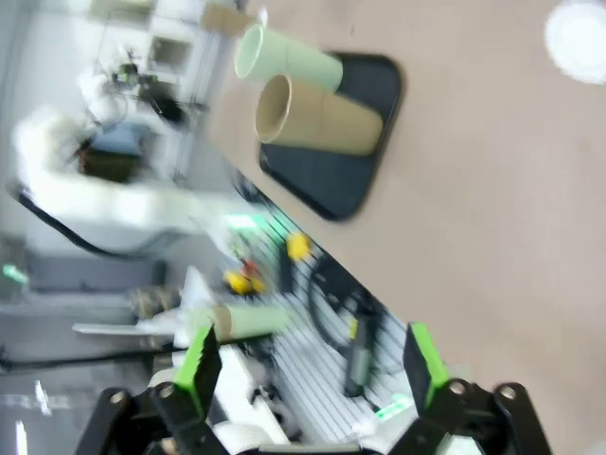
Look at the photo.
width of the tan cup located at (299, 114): 7.2 cm.
